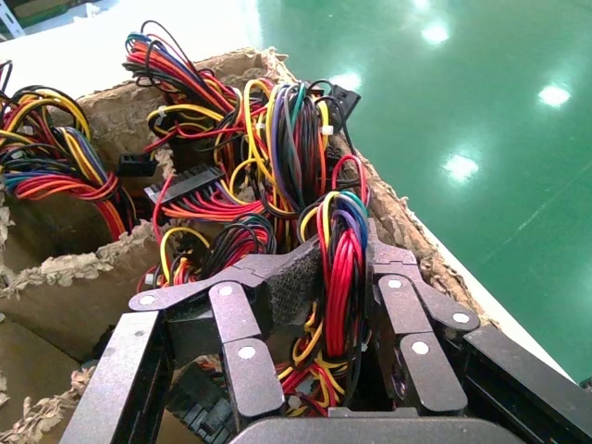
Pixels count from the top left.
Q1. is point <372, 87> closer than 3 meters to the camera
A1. yes

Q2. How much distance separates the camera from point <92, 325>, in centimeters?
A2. 24.9 centimeters

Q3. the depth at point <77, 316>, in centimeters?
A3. 23.8 centimeters

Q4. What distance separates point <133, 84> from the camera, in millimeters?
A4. 262 millimeters

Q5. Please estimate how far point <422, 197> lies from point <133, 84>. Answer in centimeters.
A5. 120.7 centimeters

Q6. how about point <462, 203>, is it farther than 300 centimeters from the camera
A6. no

